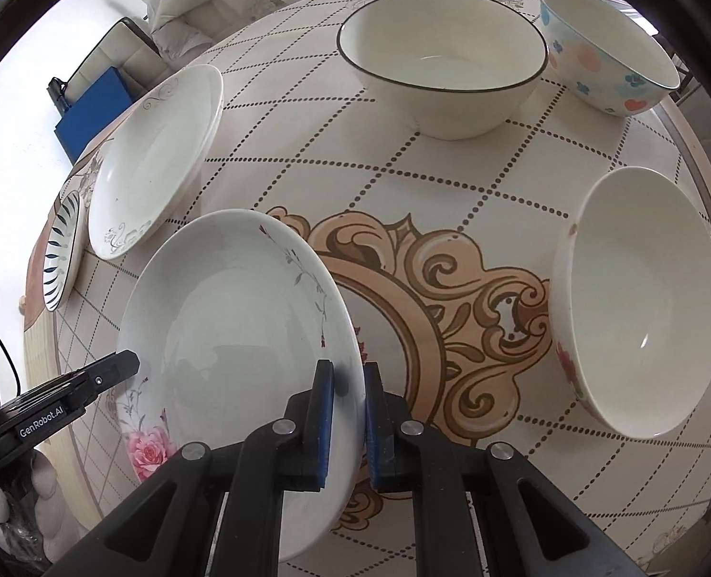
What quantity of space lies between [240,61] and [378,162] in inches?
8.65

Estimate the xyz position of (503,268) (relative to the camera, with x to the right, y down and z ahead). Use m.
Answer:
(0.078, -0.011, 0.140)

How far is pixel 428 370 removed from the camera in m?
0.144

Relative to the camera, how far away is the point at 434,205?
15.4 centimetres

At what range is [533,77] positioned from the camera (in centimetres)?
8.7

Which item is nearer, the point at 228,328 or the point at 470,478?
the point at 470,478

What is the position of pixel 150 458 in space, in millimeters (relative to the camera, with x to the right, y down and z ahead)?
(-151, 127, 151)

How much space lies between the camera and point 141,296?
0.178 m

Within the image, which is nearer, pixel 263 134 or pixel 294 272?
pixel 294 272

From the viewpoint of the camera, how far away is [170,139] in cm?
23.3

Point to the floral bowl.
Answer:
[634,305]

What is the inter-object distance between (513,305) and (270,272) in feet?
0.429

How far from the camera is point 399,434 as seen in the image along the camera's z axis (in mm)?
77

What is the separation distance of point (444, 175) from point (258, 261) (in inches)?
4.61

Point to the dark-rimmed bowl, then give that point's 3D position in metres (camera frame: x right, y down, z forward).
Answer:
[443, 66], at (0.066, -0.163, 0.163)

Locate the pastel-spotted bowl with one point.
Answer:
[610, 52]

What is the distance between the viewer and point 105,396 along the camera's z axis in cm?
21.9

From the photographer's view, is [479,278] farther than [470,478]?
Yes

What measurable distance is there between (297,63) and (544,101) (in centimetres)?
20.2

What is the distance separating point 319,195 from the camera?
174mm
